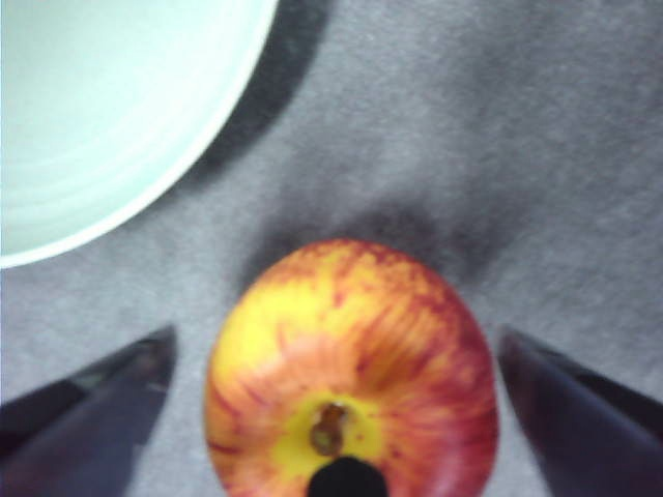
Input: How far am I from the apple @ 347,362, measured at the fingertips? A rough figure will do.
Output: About 4 centimeters.
